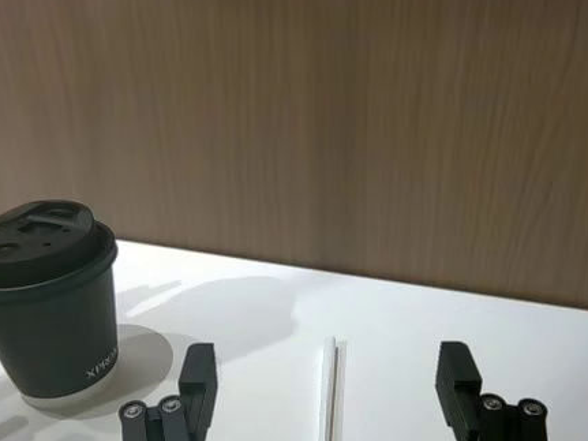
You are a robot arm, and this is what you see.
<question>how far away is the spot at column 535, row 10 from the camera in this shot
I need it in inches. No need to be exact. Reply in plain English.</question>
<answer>In this image, the depth of the spot at column 535, row 10 is roughly 13 inches.</answer>
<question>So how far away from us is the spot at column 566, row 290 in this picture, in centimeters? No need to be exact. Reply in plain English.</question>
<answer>The z-distance from the camera to the spot at column 566, row 290 is 41 centimeters.</answer>
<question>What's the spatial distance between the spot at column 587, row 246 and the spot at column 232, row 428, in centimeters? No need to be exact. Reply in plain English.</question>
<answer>The actual distance between the spot at column 587, row 246 and the spot at column 232, row 428 is close to 28 centimeters.</answer>
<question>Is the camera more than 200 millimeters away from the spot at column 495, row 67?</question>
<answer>yep</answer>
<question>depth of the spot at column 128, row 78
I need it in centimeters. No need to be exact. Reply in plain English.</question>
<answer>The distance from the camera to the spot at column 128, row 78 is 45 centimeters.</answer>
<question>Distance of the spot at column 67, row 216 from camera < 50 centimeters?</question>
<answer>yep</answer>
